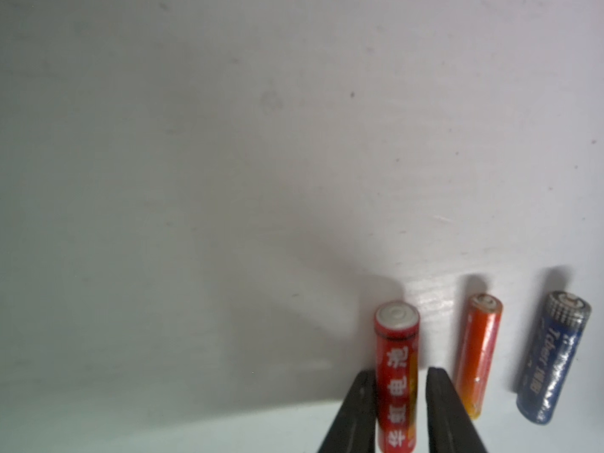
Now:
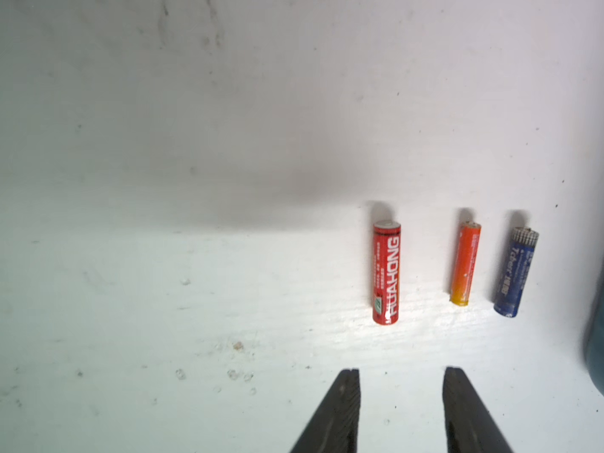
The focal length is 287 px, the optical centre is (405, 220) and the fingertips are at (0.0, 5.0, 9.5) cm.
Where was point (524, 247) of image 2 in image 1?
[569, 330]
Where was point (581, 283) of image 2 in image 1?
out of view
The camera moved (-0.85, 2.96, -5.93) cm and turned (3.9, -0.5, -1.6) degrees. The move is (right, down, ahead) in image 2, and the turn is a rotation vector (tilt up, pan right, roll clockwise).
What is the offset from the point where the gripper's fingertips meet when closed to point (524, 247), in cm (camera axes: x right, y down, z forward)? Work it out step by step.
Same point in image 1: (569, 330)
Lens distortion: small
Corrected for the turn = (569, 330) rotated by (-3.9, 0.5, 1.6) degrees = (574, 358)
Disparity in y = 358 - 247 = 111 px
Pixels from centre = 358 - 220 = 138 px
Depth = (focal length * move down - pixels from centre * move ahead) / disparity = (287 * 2.96 - 138 * (-5.93)) / 111 = (849.52 - (-818.34)) / 111 = 1667.86 / 111 = 15.0 cm
Right of the camera = (x - centre x) * depth / focal length = (524 - 405) * 15.0 / 287 = 6.2 cm
Down from the camera = (y - centre y) * depth / focal length = (247 - 220) * 15.0 / 287 = 1.4 cm
From the fingertips = (right, down, depth) - fingertips = (6.2, 1.4, 15.0) - (0.0, 5.0, 9.5) = (6.2, -3.6, 5.5) cm
Would closing now pinch that exact spot? no
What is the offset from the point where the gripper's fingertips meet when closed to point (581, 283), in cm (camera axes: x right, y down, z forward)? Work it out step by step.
Same point in image 1: out of view, so can't triangulate
Estimated depth ≈ 18.8 cm
Right of the camera ≈ 11.6 cm
Down from the camera ≈ 3.8 cm
From the fingertips = (right, down, depth) - fingertips = (11.6, 3.8, 18.8) - (0.0, 5.0, 9.5) = (11.6, -1.2, 9.3) cm
Would closing now pinch that exact spot? no
